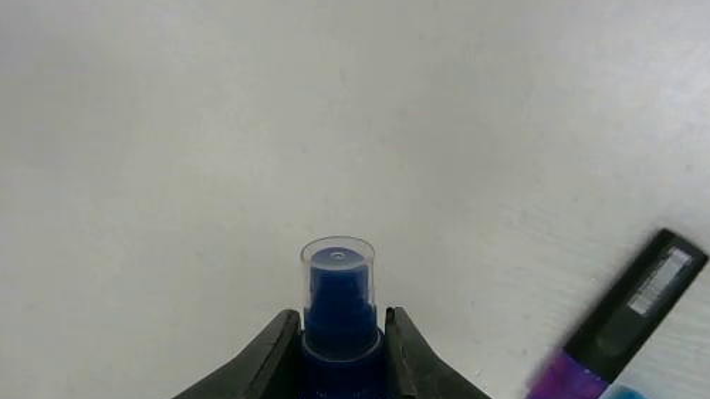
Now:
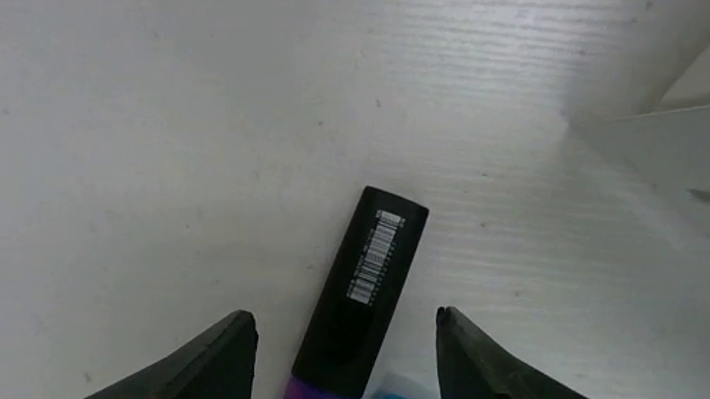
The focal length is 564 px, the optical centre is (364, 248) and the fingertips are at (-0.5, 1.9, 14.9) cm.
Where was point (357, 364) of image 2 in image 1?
[616, 356]
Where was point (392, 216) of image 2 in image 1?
[683, 255]
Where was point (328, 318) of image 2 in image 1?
[605, 316]
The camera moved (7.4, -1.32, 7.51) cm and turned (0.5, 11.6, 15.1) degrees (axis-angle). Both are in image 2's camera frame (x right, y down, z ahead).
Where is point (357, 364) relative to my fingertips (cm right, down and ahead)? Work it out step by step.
Same point in image 1: (616, 356)
Lens distortion: small
With the camera's turn undone = (616, 356) rotated by (-0.5, -11.6, -15.1) degrees = (508, 303)
Shift in x = 508 - 357 = 151 px
Pixels from centre = 508 - 364 = 144 px
Depth = (focal length * move right - pixels from centre * move ahead) / shift = (564 * 7.4 - 144 * 7.51) / 151 = (4173.6 - 1081.44) / 151 = 3092.16 / 151 = 20.5 cm
Right of the camera = (x - centre x) * depth / focal length = (357 - 364) * 20.5 / 564 = -0.3 cm
Down from the camera = (y - centre y) * depth / focal length = (364 - 248) * 20.5 / 564 = 4.2 cm
From the fingertips = (right, down, depth) - fingertips = (-0.3, 4.2, 20.5) - (-0.5, 1.9, 14.9) = (0.2, 2.3, 5.6) cm
Would closing now pinch that exact spot? no
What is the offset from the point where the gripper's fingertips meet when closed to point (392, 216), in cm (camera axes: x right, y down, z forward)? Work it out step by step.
Same point in image 1: (683, 255)
Lens distortion: small
With the camera's turn undone = (683, 255) rotated by (-0.5, -11.6, -15.1) degrees = (540, 197)
Shift in x = 540 - 392 = 148 px
Pixels from centre = 540 - 364 = 176 px
Depth = (focal length * move right - pixels from centre * move ahead) / shift = (564 * 7.4 - 176 * 7.51) / 148 = (4173.6 - 1321.76) / 148 = 2851.84 / 148 = 19.3 cm
Right of the camera = (x - centre x) * depth / focal length = (392 - 364) * 19.3 / 564 = 1.0 cm
Down from the camera = (y - centre y) * depth / focal length = (216 - 248) * 19.3 / 564 = -1.1 cm
From the fingertips = (right, down, depth) - fingertips = (1.0, -1.1, 19.3) - (-0.5, 1.9, 14.9) = (1.5, -3.0, 4.4) cm
Would closing now pinch that exact spot? no
